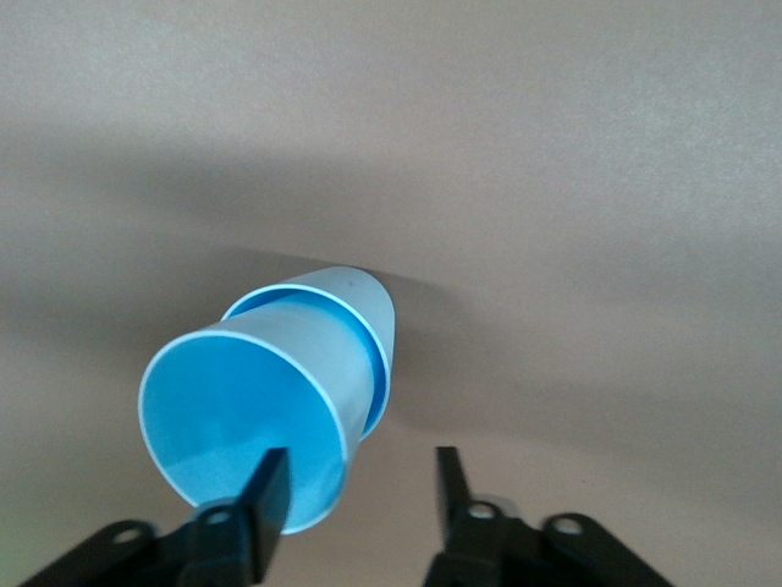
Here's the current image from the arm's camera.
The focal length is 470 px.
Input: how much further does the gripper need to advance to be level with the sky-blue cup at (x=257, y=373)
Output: approx. 4.2 centimetres
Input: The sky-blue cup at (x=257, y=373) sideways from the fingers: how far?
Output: left 4.7 centimetres
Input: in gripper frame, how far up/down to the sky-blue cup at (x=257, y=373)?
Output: up 2.2 centimetres
